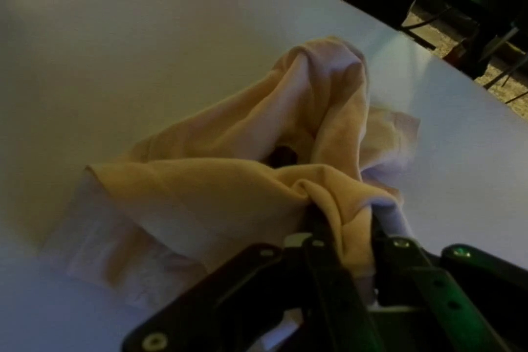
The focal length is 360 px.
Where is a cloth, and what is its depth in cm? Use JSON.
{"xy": [187, 199], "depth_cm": 16.6}
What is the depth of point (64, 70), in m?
0.24
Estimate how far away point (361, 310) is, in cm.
8.8
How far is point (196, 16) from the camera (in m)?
0.28
